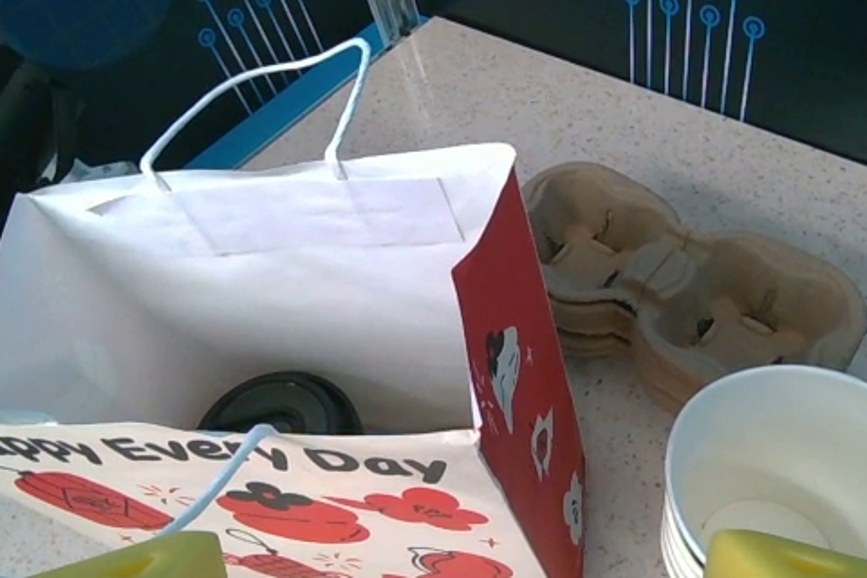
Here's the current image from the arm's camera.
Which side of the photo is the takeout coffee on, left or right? Left.
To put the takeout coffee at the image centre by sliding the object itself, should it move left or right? Right.
